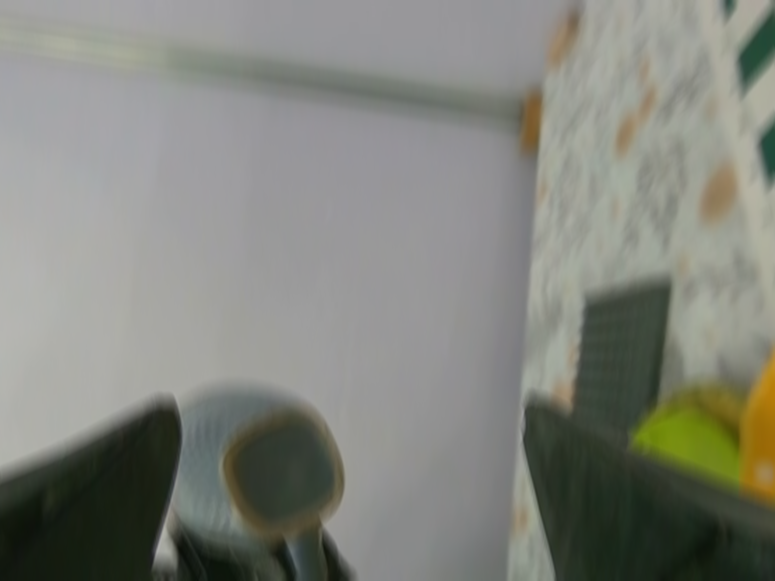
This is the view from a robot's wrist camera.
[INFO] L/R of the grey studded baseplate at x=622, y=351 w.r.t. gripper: Right.
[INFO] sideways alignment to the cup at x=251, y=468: Left 0.033 metres.
